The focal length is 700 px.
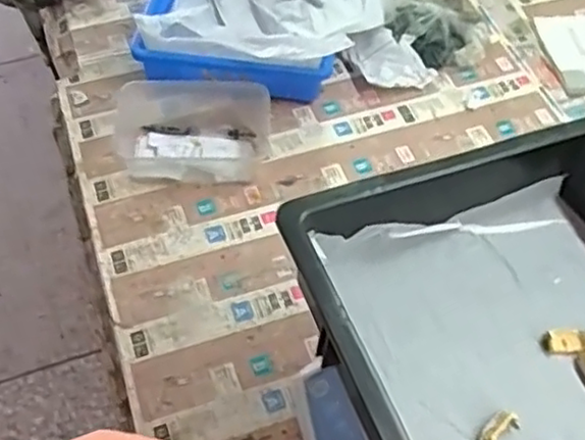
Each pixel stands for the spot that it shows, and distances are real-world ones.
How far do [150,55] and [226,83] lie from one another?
102 millimetres

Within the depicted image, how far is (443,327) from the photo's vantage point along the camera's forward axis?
0.59m

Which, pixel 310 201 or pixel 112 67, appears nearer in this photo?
pixel 310 201

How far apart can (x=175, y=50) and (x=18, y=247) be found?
1.07m

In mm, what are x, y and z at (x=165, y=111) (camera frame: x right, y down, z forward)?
(-161, -137, 869)

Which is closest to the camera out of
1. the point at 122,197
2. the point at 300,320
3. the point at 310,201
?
the point at 310,201

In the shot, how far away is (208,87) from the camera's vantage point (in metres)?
0.85

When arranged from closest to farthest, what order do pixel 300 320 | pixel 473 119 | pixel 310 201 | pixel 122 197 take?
pixel 310 201, pixel 300 320, pixel 122 197, pixel 473 119

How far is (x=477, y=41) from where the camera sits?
924mm

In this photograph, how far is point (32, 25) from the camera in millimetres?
1008

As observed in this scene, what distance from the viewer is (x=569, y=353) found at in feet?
1.92

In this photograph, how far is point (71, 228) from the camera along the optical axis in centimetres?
176.3

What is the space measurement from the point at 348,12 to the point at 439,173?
377mm

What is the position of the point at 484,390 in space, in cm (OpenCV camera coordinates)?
(14.8, 13.1, 56.3)

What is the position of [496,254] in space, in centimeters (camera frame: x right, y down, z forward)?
(18.2, 3.0, 64.2)

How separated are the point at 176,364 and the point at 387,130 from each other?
39.7cm

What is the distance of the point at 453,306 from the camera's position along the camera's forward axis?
600mm

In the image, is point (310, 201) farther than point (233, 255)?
No

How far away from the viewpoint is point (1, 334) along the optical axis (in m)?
1.57

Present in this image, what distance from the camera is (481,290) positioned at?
0.61 meters

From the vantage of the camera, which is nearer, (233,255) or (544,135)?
(544,135)

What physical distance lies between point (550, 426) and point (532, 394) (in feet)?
0.08

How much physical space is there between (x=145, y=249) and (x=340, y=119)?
301mm
